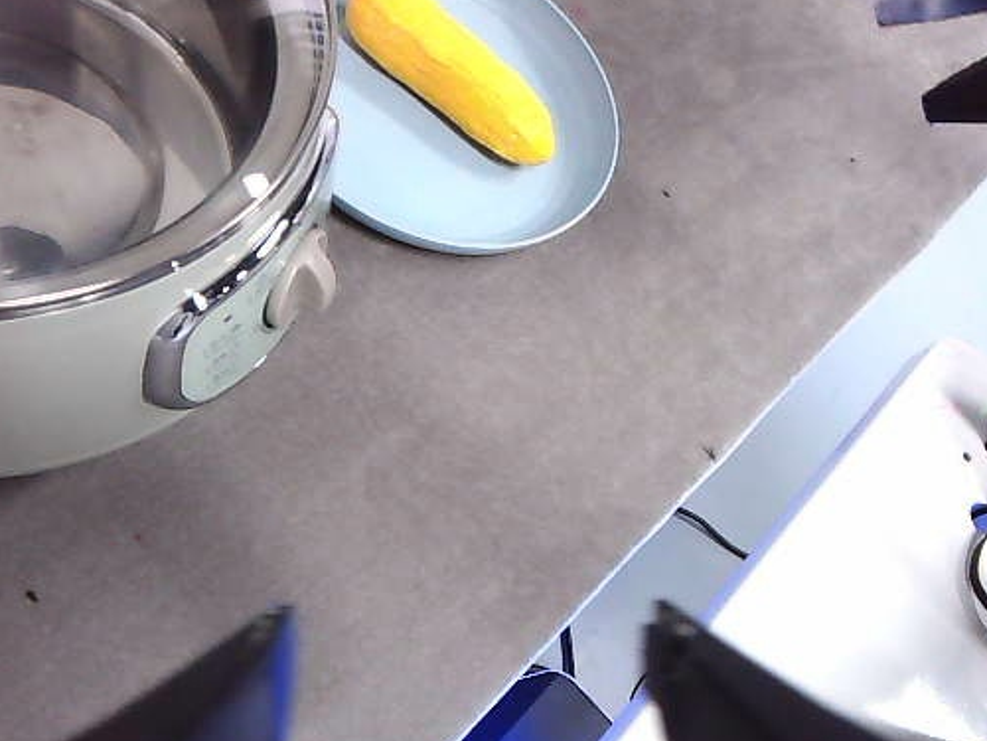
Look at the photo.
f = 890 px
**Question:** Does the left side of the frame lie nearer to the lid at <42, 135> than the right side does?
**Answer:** Yes

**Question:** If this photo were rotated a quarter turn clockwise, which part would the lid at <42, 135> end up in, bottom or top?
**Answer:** Top

